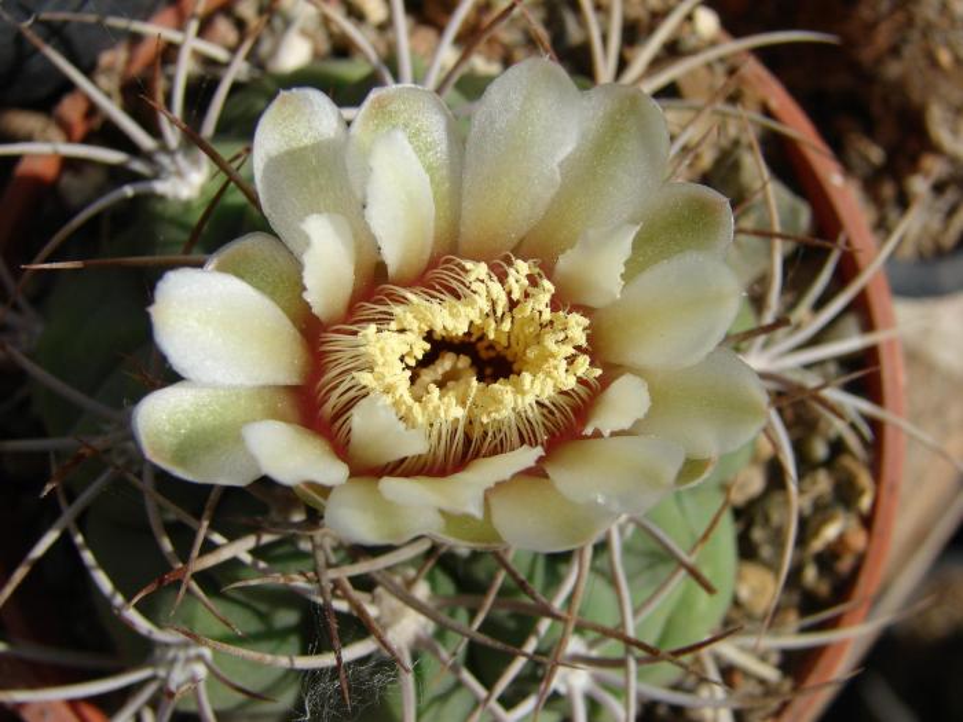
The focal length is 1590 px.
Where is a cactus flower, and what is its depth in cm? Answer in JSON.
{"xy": [458, 318], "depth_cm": 15.8}
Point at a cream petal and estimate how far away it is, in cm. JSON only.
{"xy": [516, 154], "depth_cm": 14.8}
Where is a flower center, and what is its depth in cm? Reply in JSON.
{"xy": [461, 362], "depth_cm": 16.3}
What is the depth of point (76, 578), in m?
0.211
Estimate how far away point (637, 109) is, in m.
0.146
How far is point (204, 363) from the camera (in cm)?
13.8
